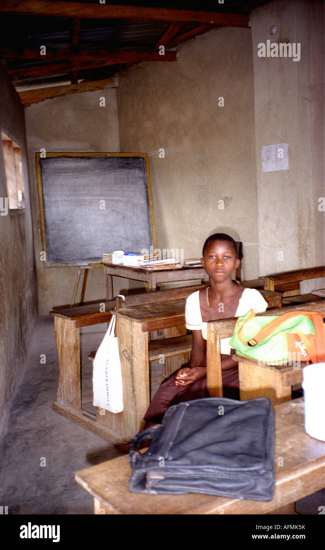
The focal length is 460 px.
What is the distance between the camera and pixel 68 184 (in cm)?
569

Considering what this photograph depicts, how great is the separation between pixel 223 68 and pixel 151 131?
5.20 feet

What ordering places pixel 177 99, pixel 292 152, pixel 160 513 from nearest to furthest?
pixel 160 513 < pixel 292 152 < pixel 177 99

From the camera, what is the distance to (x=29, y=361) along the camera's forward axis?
459 cm

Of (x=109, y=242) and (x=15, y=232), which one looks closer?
(x=15, y=232)

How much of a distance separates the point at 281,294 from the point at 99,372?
118 centimetres

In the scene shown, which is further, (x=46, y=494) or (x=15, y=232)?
(x=15, y=232)

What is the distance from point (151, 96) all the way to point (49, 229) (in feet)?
7.03

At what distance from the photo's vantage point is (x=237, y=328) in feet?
6.46

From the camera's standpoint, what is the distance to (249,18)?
4227 mm

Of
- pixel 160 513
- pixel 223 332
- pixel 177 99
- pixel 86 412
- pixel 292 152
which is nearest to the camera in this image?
pixel 160 513

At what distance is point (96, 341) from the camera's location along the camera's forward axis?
16.8 feet

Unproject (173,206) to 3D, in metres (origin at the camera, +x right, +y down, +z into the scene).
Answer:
(0.14, -0.86, 5.83)

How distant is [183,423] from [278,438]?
0.35 meters

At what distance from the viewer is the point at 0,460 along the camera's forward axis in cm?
270

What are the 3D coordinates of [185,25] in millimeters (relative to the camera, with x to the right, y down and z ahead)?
(232, -2571, 4789)

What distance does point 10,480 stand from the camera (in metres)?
2.49

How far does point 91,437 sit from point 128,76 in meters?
5.07

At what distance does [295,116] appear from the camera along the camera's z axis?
386 cm

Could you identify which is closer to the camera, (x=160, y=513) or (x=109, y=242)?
(x=160, y=513)

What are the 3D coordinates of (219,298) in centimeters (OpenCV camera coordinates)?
(31, 12, 249)

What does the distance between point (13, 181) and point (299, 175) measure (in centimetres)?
301

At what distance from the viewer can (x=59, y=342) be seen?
10.8 ft
